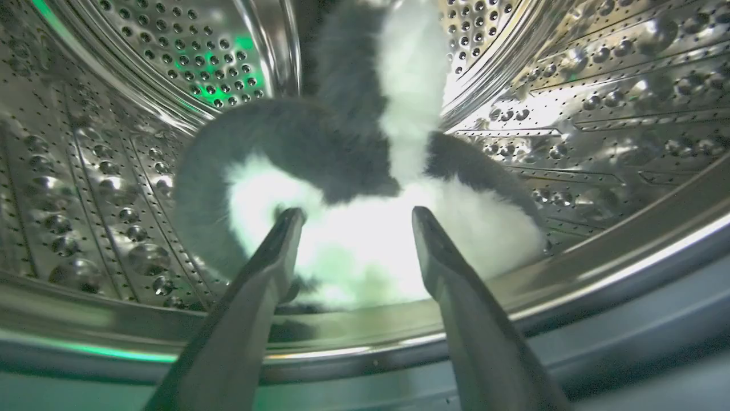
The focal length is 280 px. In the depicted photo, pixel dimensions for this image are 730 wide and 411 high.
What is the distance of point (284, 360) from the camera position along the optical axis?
0.11 m

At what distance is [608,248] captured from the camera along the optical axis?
0.11 m

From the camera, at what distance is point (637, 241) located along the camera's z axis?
102 mm

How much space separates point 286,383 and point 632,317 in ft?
0.41

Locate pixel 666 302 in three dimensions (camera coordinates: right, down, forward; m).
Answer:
(0.103, 0.035, 0.089)

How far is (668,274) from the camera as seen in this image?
90 millimetres

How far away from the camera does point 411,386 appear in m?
0.10

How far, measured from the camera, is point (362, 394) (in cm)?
10.3

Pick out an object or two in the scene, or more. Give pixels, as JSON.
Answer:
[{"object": "fluffy black-and-white plush toy", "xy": [365, 171]}]

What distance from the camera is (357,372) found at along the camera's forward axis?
10.7 centimetres

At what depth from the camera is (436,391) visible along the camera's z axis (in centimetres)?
10.1

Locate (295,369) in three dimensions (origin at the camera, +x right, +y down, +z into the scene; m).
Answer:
(-0.026, 0.064, 0.105)
